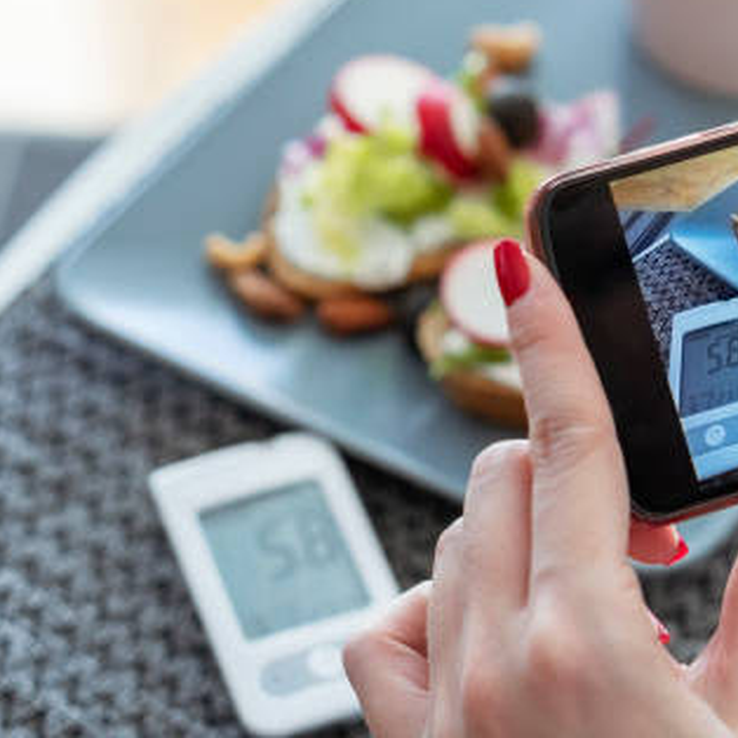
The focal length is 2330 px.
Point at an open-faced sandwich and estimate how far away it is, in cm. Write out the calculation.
Position in the image: (405, 179)
Edge pixels: (236, 292), (612, 95)
Span in pixels = √((612 - 236)² + (292 - 95)²) = 424 px
Physical span ≈ 10.5 cm
Distance from the camera = focal length · physical span / span in pixels = 2330 · 10.5 / 424 = 57.7 cm
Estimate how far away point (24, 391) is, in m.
0.557
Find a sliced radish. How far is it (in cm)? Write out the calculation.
Position in the image: (377, 92)
Edge pixels: (332, 106), (433, 74)
Span in pixels = √((433 - 332)² + (106 - 74)²) = 106 px
Physical span ≈ 2.7 cm
Distance from the camera = focal length · physical span / span in pixels = 2330 · 2.7 / 106 = 59.3 cm
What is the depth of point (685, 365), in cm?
45.7
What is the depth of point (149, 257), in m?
0.572
